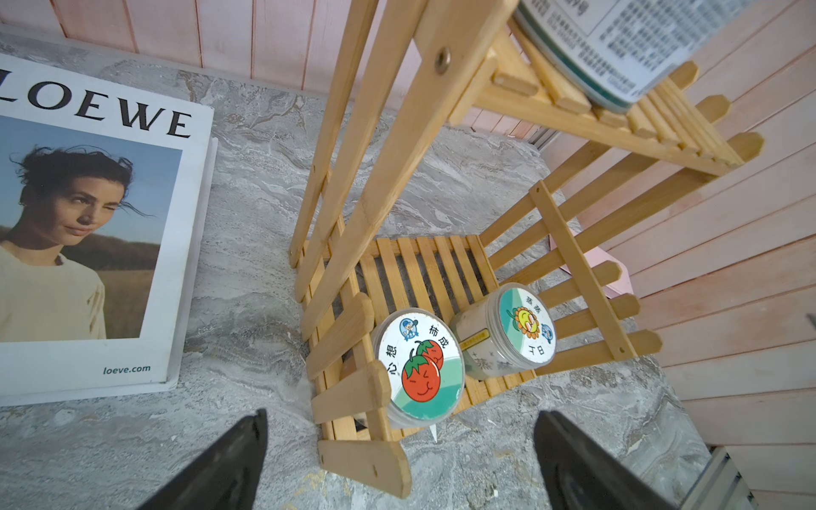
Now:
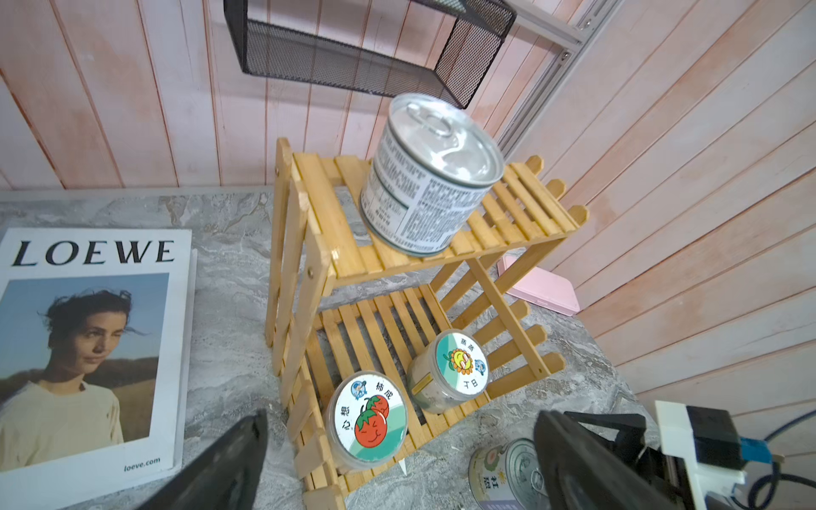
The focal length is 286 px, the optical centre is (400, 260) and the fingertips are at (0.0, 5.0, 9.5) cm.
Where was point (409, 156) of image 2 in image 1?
out of view
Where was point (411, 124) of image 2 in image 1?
out of view
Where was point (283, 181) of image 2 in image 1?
out of view
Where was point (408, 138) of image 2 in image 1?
out of view
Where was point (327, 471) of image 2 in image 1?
[378, 418]
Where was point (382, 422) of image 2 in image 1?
[435, 373]
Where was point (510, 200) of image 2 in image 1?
[671, 102]
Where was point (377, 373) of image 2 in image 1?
[431, 315]
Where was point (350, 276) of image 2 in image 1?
[515, 79]
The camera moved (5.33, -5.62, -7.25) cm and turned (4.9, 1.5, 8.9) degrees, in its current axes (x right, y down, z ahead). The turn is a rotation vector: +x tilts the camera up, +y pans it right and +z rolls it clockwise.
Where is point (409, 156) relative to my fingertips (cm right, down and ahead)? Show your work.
Same point in image 1: out of view, so can't triangulate
Depth ≈ 14.4 cm
Right of the camera ≈ 0.4 cm
Down from the camera ≈ -4.9 cm
Offset = (right, down, depth) - fingertips = (0.4, -4.9, 14.4) - (0.0, 5.0, 9.5) = (0.4, -9.9, 4.9) cm
Between the fingers? no
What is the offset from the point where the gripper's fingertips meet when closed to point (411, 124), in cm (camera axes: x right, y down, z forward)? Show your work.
Same point in image 1: out of view, so can't triangulate
Depth ≈ 15.3 cm
Right of the camera ≈ 0.5 cm
Down from the camera ≈ -6.8 cm
Offset = (right, down, depth) - fingertips = (0.5, -6.8, 15.3) - (0.0, 5.0, 9.5) = (0.5, -11.8, 5.8) cm
Between the fingers? no
